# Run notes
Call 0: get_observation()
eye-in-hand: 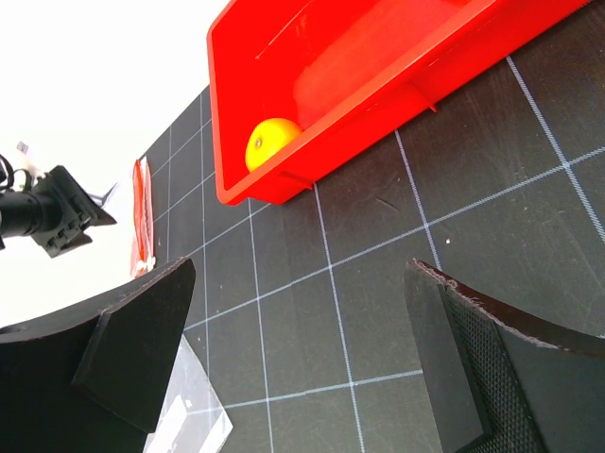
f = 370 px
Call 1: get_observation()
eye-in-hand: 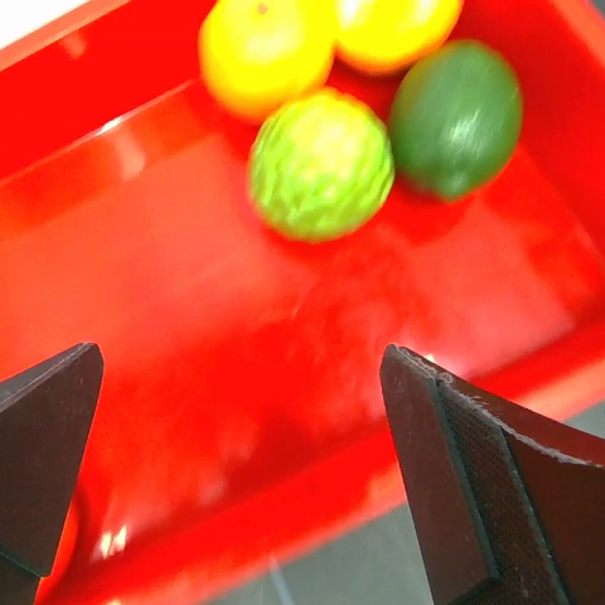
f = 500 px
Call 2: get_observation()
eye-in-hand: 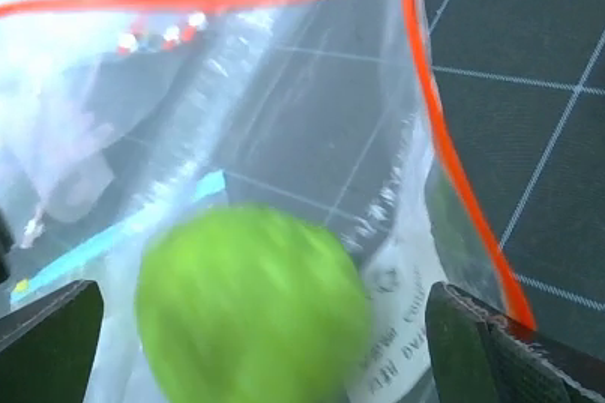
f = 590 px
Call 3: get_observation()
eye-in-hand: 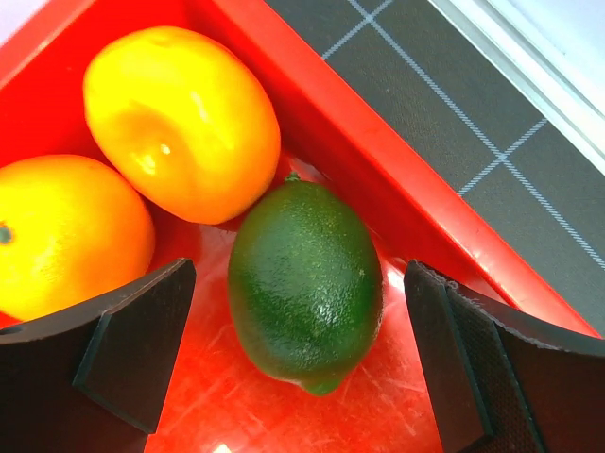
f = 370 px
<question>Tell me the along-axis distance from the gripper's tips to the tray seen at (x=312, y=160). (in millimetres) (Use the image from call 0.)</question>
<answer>194 mm</answer>
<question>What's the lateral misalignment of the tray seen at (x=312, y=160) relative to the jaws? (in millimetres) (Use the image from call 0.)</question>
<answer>10 mm to the right</answer>
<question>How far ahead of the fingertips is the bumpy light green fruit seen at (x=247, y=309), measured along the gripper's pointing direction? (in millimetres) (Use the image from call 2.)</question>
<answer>17 mm</answer>
